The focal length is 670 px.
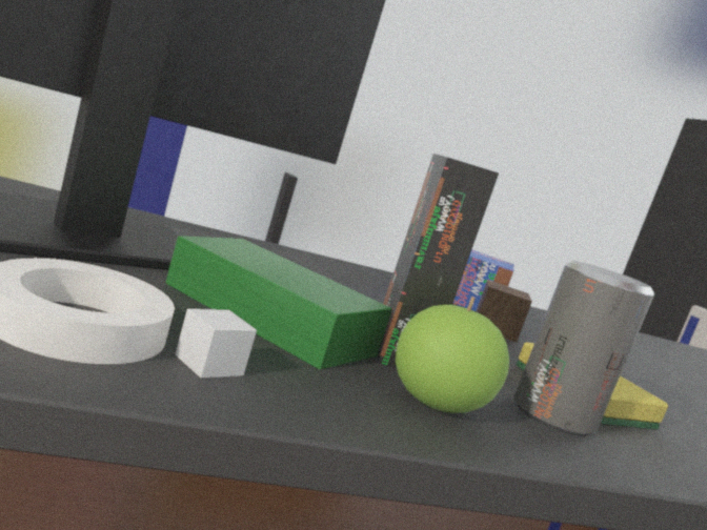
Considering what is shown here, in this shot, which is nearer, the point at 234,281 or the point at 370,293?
the point at 234,281

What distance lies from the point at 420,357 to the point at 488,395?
0.176 feet

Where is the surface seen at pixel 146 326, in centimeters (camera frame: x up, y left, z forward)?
(-3.7, 12.2, 39.1)

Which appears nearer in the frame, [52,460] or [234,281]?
[234,281]

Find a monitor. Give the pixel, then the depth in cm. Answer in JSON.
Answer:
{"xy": [129, 79], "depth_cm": 57.3}

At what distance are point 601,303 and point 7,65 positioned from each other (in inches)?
19.70

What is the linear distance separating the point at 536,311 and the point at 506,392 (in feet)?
1.436

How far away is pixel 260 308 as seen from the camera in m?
0.505

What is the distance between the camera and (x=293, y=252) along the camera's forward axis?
0.849 metres

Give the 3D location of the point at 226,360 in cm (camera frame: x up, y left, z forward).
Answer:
(-5.9, 7.8, 40.9)

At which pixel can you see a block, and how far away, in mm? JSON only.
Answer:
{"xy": [505, 308], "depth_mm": 748}

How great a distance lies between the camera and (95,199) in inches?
23.21

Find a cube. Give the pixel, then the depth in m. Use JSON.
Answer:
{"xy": [215, 343], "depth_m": 0.398}

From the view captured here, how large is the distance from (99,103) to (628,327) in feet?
1.511

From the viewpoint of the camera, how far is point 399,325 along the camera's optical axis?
526 mm

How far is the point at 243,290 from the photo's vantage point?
20.22 inches

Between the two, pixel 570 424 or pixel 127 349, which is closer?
pixel 127 349

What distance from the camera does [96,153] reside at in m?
0.576

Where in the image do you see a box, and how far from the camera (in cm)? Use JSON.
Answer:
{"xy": [280, 300], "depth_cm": 49.5}

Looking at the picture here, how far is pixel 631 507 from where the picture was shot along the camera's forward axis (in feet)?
1.461

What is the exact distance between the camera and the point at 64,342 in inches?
14.33
